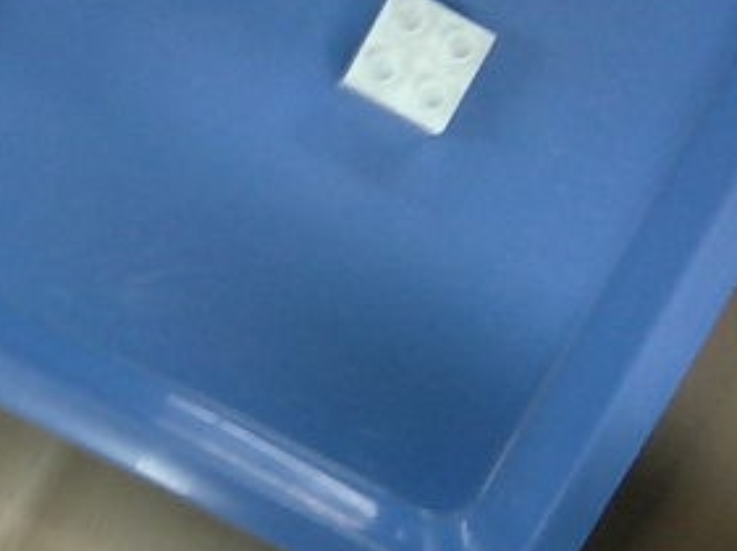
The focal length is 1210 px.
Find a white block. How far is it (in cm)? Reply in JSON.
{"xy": [415, 66], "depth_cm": 37.6}
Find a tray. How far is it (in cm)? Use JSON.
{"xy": [66, 153], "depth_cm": 38.6}
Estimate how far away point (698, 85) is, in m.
0.376
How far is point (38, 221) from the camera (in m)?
0.388
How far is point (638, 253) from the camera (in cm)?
38.1
